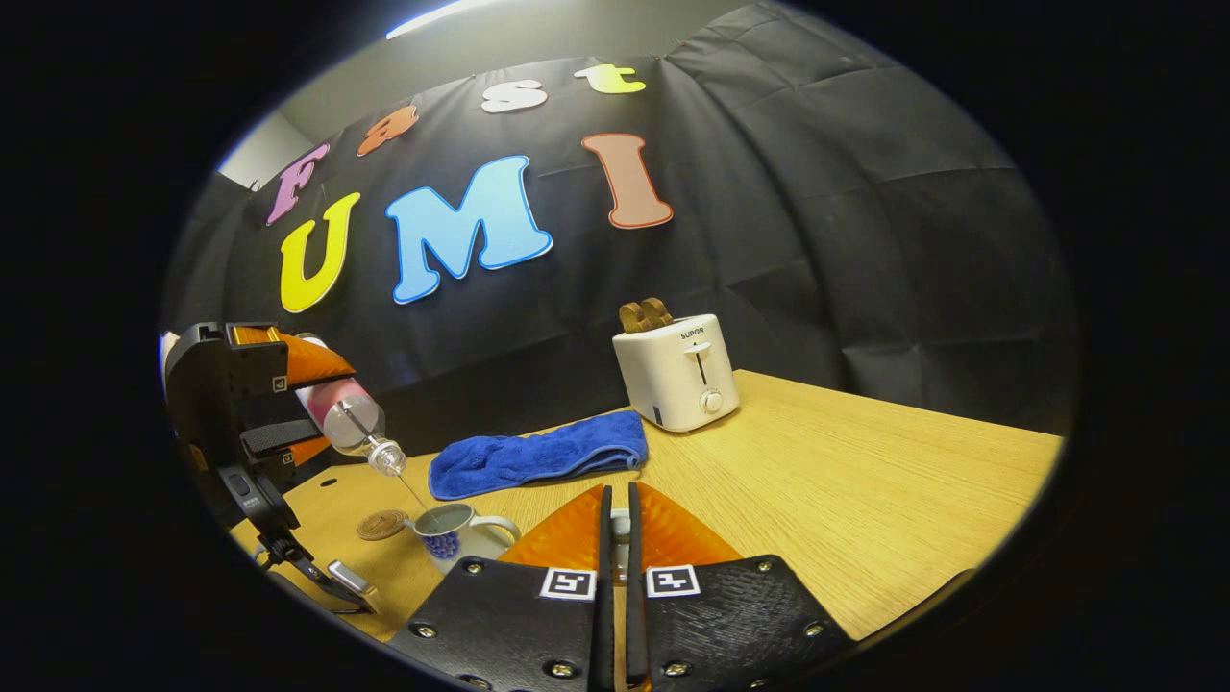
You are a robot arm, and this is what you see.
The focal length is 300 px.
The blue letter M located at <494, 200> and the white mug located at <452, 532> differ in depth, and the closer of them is the white mug.
